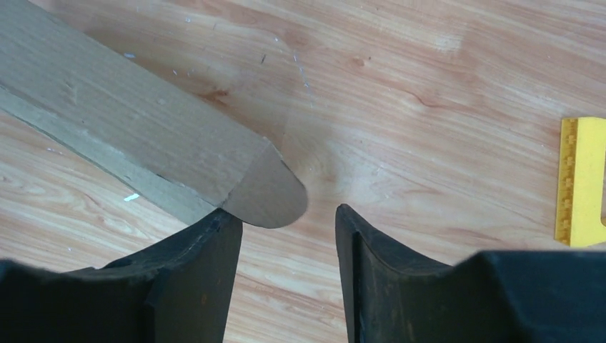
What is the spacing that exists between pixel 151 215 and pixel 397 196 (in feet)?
0.662

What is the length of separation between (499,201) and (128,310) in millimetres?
262

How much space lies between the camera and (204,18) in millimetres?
230

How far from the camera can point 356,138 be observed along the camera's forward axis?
0.237m

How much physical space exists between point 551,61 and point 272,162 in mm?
223

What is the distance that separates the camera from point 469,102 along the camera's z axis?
0.229 meters

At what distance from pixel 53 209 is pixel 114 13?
0.169 metres

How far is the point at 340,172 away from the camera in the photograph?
0.241 m

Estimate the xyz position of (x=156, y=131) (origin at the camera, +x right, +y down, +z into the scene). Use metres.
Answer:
(-0.065, -0.017, 0.138)

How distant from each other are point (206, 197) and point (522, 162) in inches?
9.22

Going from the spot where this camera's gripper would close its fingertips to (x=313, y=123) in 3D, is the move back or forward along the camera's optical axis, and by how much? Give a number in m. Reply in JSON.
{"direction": "forward", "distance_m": 0.088}

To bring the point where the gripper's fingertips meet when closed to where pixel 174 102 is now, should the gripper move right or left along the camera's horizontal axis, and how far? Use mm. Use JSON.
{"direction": "left", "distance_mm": 54}

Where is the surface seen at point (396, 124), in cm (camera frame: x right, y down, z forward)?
(7.4, -3.4, 23.4)

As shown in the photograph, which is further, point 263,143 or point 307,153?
point 307,153

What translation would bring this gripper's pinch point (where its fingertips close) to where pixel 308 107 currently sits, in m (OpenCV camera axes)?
(0.012, -0.066, 0.086)

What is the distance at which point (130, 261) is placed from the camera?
0.075 m

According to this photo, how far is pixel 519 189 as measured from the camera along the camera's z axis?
0.236 meters

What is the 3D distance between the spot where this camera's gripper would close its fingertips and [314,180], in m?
0.096

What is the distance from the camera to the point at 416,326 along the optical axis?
0.173 ft

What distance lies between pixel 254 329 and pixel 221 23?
252 mm

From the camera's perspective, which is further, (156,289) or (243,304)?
(243,304)

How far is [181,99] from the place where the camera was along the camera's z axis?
0.479 feet

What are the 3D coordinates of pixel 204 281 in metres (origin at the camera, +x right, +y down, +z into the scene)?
(-0.028, 0.033, 0.090)

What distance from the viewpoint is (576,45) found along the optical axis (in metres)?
0.220

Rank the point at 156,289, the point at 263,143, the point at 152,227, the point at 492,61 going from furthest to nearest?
the point at 152,227 > the point at 492,61 > the point at 263,143 > the point at 156,289

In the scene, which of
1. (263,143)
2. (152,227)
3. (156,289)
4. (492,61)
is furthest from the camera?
(152,227)

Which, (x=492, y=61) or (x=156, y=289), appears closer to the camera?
(x=156, y=289)
